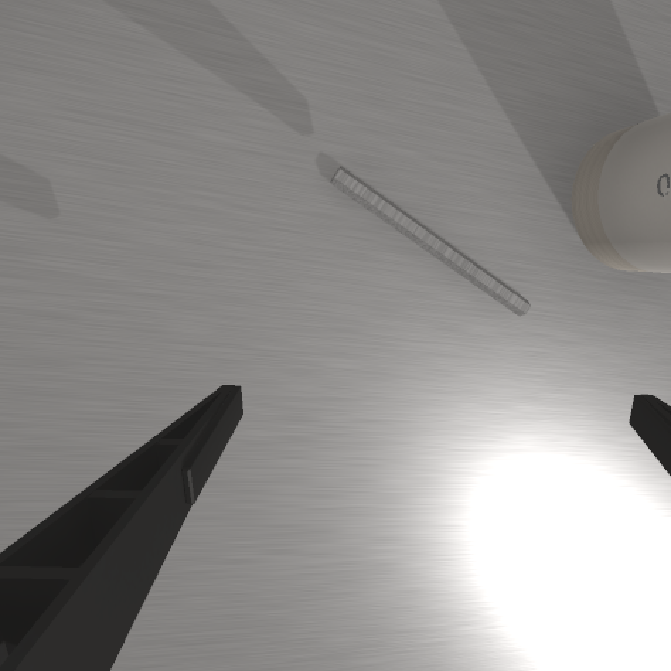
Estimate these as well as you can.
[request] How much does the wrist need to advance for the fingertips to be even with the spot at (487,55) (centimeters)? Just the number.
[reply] 8.9
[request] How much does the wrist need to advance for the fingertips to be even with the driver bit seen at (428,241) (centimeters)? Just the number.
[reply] 6.2
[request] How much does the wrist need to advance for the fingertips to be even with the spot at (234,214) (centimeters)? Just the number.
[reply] 5.3
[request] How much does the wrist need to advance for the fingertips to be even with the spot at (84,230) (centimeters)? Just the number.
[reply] 4.1
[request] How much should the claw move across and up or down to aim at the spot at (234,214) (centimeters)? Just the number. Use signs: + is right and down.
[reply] -5.9, -3.4
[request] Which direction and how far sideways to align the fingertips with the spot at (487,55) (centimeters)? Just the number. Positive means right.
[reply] +2.2
